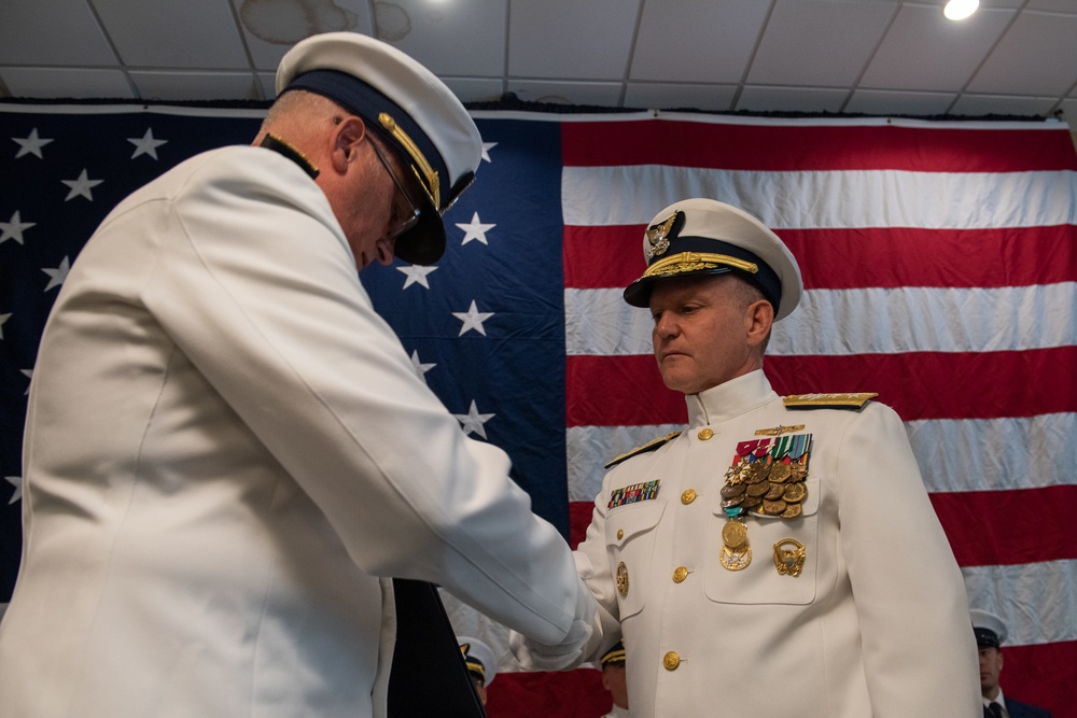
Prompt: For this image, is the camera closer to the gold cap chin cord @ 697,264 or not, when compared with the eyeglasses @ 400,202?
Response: No

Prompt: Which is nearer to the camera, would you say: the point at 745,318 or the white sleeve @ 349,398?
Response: That would be the white sleeve @ 349,398.

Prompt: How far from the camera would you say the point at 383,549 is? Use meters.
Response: Its depth is about 1.033m.

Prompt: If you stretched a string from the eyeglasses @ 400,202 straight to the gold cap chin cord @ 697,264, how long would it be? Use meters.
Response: Estimated: 0.654m.

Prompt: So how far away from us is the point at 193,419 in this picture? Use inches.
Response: Somewhere near 41.4in.

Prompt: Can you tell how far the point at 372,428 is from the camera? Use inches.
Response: Depth: 39.7in.

